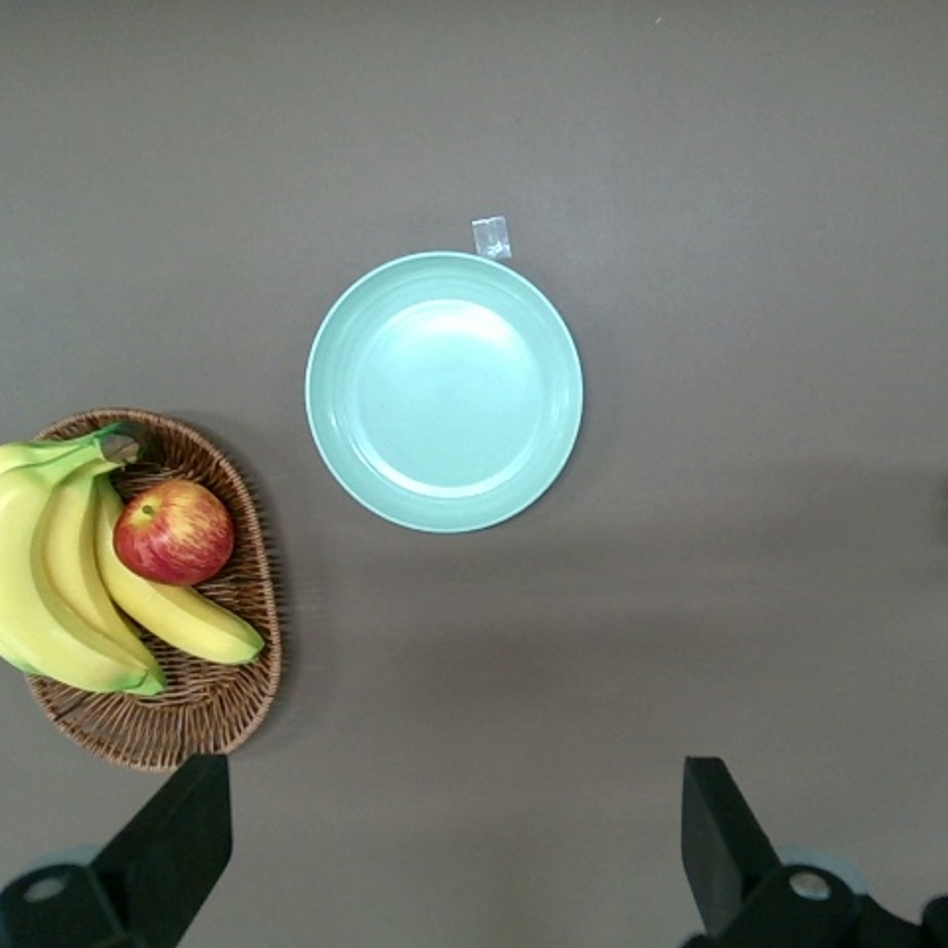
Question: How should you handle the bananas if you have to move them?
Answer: Grip them gently near the stem so that the soft fruit doesn't get bruised.

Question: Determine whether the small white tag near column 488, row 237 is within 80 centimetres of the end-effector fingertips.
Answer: yep

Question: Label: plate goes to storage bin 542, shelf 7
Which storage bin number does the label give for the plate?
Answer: The label gives storage bin 542.

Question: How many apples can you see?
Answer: Just one.

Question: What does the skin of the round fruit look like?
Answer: It is red with yellow streaks and patches.

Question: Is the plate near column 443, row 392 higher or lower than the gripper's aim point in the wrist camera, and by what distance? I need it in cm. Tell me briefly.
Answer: That's 9.3 centimetres up, gripper frame.

